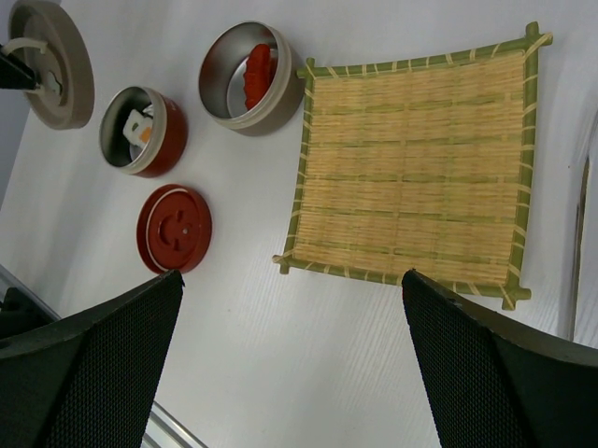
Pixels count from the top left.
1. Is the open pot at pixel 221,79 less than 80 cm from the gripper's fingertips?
yes
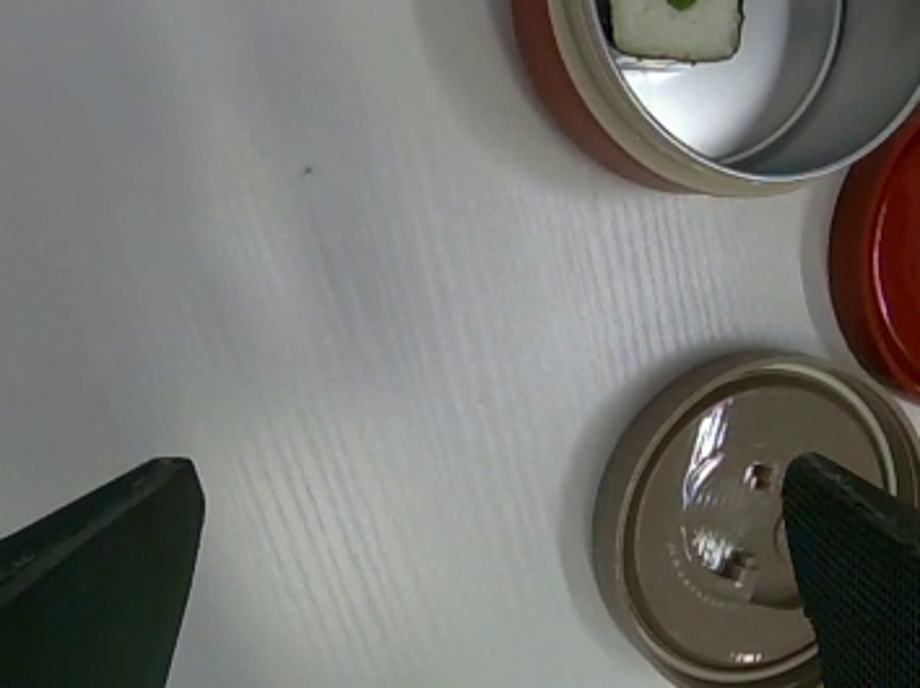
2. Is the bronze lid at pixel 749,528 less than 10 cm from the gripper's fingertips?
no
